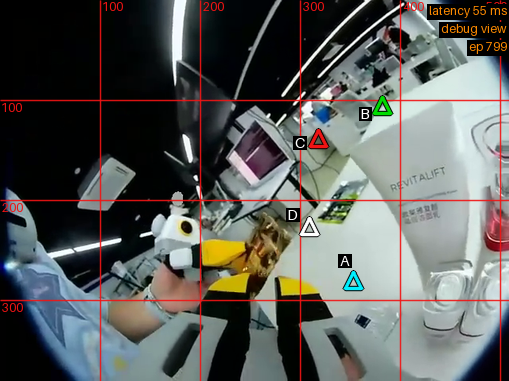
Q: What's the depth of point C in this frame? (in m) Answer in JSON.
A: {"estimate_m": 3.431}
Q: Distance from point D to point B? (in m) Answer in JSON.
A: {"estimate_m": 1.827}
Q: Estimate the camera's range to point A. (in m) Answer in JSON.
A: {"estimate_m": 0.210}
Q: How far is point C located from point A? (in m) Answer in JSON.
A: {"estimate_m": 3.691}
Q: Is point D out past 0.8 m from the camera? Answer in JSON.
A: {"estimate": false}
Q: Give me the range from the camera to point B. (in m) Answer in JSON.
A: {"estimate_m": 1.318}
